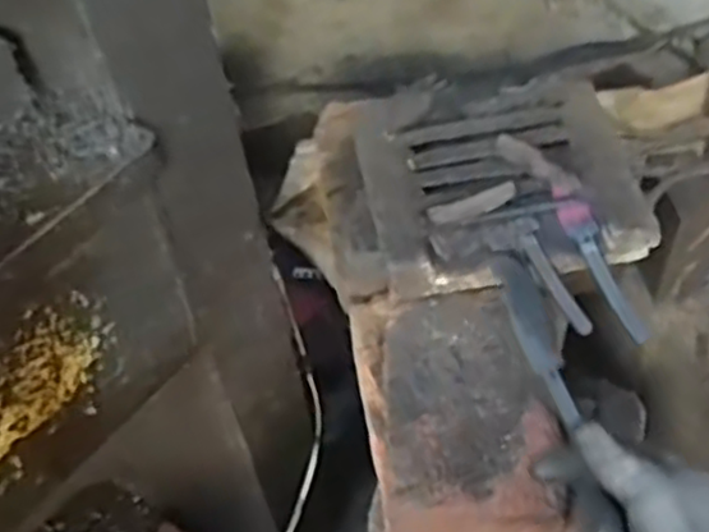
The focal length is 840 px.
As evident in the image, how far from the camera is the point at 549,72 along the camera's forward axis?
1346 mm

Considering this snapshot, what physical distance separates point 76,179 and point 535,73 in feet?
3.384

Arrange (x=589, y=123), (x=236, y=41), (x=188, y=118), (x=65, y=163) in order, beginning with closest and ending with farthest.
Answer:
(x=65, y=163)
(x=188, y=118)
(x=589, y=123)
(x=236, y=41)

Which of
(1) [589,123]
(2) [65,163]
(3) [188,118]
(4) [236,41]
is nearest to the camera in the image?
(2) [65,163]

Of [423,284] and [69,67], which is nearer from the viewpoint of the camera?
[69,67]

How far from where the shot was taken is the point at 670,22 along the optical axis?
1.307 meters

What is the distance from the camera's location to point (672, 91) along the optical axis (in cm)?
135.1

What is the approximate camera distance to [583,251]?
53.7 centimetres

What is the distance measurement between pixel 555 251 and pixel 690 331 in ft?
0.721

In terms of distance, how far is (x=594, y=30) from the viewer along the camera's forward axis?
52.49 inches

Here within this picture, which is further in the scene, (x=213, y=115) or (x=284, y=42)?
(x=284, y=42)

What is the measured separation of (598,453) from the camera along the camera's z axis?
418mm

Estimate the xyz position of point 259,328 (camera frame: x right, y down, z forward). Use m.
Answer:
(-0.068, 0.048, 0.649)

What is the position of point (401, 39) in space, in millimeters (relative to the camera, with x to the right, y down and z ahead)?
(81, -354, 1361)

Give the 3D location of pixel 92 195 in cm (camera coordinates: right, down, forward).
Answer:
(-12.2, -3.2, 43.2)

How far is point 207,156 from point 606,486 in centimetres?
29.9

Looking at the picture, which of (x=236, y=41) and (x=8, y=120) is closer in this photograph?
(x=8, y=120)

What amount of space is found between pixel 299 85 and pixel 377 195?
0.762 metres

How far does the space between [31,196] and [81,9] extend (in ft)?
0.294

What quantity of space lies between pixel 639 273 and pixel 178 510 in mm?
582

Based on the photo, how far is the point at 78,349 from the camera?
49.8 cm

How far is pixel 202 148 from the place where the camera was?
0.517 m

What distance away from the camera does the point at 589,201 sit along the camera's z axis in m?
0.548
